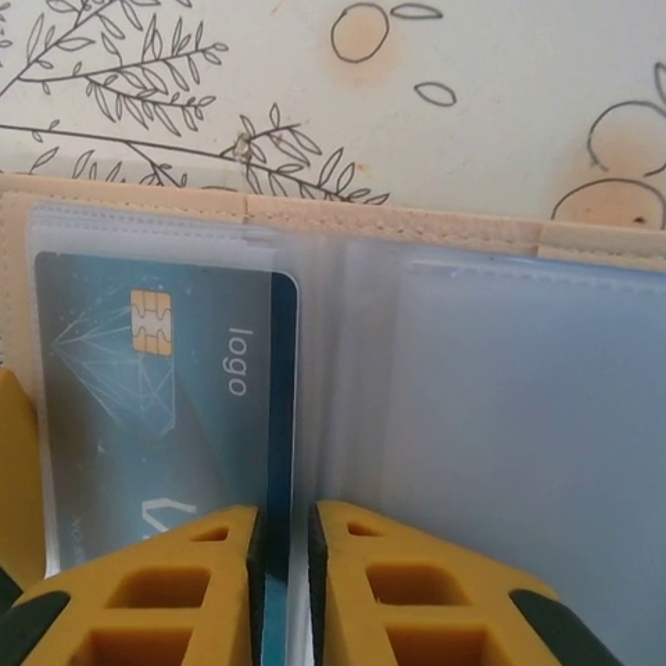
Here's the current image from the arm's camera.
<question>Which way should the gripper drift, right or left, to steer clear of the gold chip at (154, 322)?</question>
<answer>right</answer>
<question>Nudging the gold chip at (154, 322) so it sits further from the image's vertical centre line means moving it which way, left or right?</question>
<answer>left</answer>
